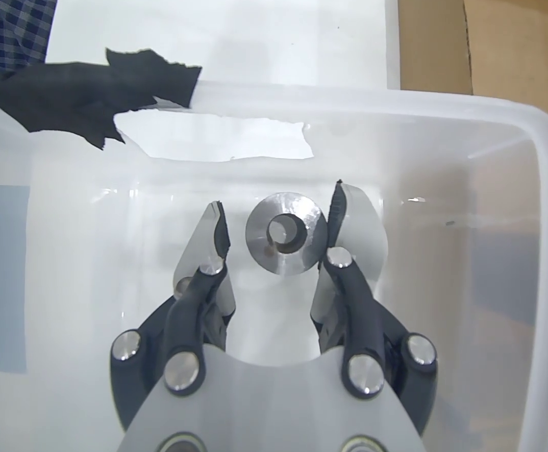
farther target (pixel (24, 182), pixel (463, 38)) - Pixel (24, 182)
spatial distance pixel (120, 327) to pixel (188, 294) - 0.117 meters
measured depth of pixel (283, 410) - 0.055 meters
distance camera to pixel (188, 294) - 0.082 meters
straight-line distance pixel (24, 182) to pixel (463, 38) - 0.269 meters
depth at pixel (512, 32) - 0.156 meters
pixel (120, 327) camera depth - 0.163 meters
